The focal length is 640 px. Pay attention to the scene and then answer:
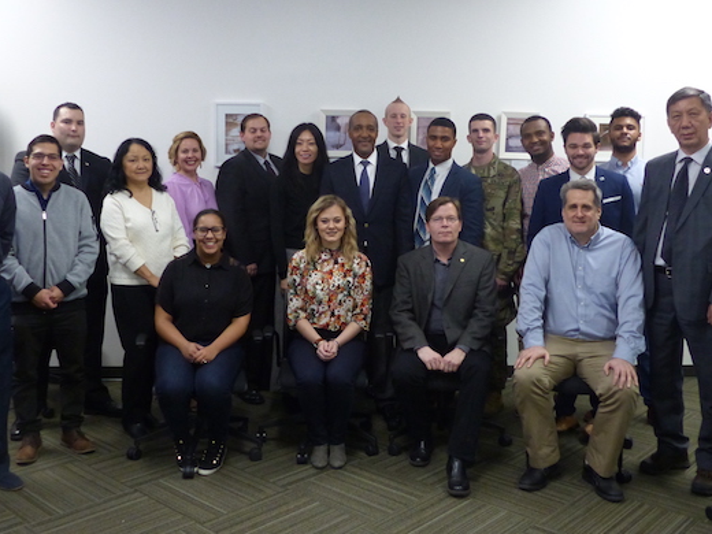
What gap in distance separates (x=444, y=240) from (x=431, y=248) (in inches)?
4.6

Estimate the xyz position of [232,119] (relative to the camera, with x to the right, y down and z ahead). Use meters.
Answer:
(-0.84, -1.00, 4.32)

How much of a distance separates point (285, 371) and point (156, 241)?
0.96 metres

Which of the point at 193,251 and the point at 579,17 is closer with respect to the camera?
the point at 193,251

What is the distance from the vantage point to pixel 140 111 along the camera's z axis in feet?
14.1

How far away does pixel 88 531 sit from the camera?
2384 mm

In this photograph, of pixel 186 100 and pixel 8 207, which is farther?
pixel 186 100

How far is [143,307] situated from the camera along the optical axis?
128 inches

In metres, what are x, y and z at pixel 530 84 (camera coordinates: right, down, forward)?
(1.21, -1.27, 4.53)

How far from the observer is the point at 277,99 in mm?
4349

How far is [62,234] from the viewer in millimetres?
2997

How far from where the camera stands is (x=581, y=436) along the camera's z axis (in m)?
3.46

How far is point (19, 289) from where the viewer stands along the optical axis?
9.33 feet

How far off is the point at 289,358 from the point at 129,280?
0.92m

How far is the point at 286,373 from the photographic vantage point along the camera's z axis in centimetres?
309

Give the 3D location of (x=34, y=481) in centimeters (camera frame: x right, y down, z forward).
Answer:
(-144, 96, 280)

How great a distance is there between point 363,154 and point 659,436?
2.05 metres

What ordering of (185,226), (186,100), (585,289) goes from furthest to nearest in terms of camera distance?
(186,100) > (185,226) > (585,289)

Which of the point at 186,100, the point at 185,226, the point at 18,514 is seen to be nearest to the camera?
the point at 18,514

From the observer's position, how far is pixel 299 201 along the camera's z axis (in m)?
3.55

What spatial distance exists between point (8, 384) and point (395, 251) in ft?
6.55

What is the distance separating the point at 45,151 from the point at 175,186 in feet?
2.72

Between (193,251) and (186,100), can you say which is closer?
(193,251)
